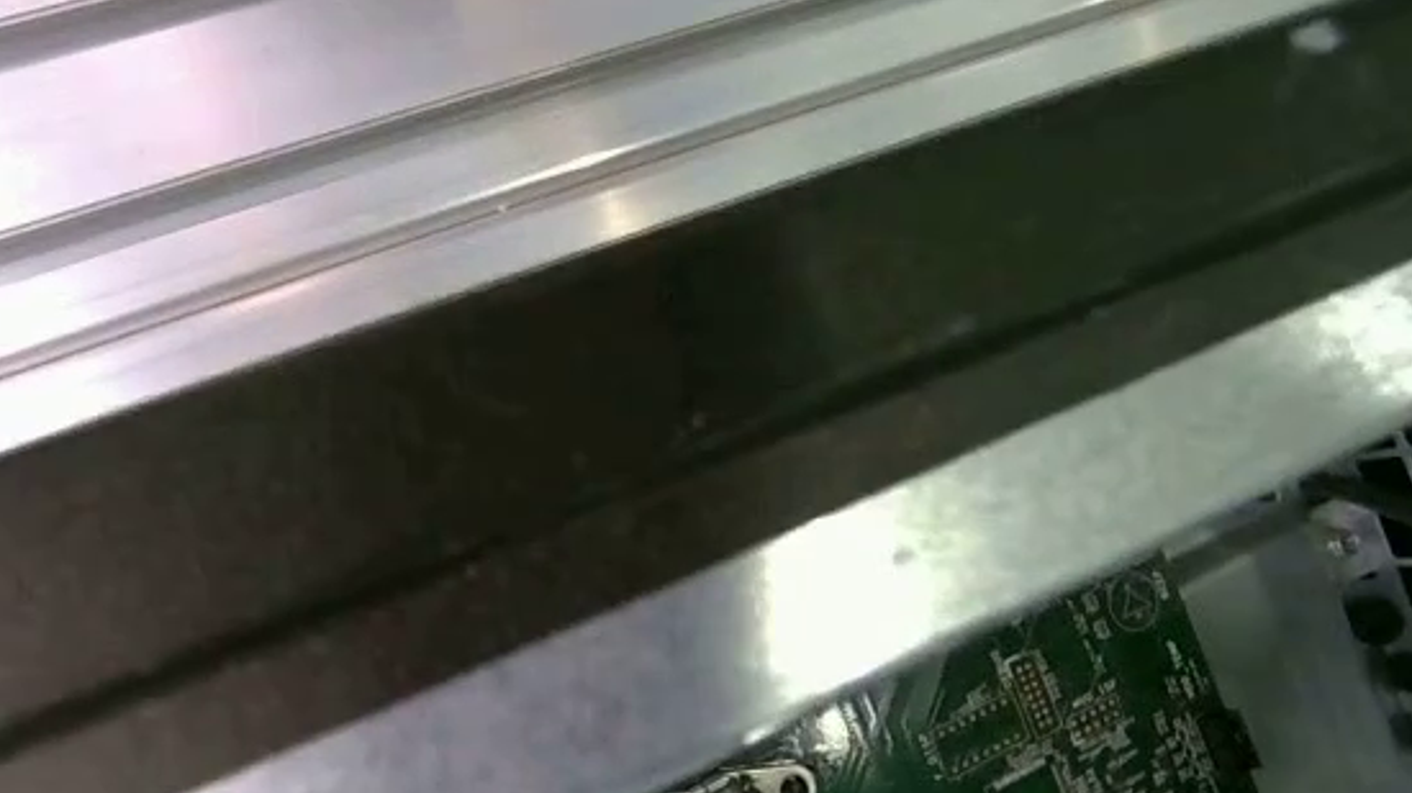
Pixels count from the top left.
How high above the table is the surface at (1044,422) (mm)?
Relative to the table, the height of the surface at (1044,422) is 165 millimetres.

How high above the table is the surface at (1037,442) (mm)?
Measured up from the table, the surface at (1037,442) is at 165 millimetres.

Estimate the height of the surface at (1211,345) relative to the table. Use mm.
Relative to the table, the height of the surface at (1211,345) is 165 millimetres.

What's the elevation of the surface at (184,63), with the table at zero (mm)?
Relative to the table, the height of the surface at (184,63) is 0 millimetres.

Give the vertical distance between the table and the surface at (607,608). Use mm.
Measured up from the table, the surface at (607,608) is at 166 millimetres.

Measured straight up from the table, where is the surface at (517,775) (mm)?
The surface at (517,775) is 166 millimetres above the table.

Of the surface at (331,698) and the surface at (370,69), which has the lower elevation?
The one that's lower is the surface at (370,69).

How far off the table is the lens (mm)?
The lens's height over the table is 200 millimetres.

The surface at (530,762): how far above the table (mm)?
The surface at (530,762) is 166 millimetres above the table.

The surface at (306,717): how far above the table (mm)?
Measured up from the table, the surface at (306,717) is at 166 millimetres.

